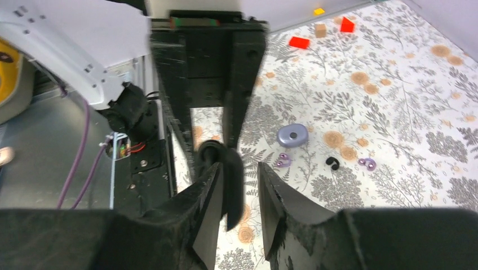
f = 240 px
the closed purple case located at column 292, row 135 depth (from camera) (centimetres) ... 48.8
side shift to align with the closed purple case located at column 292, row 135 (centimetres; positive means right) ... 10.2
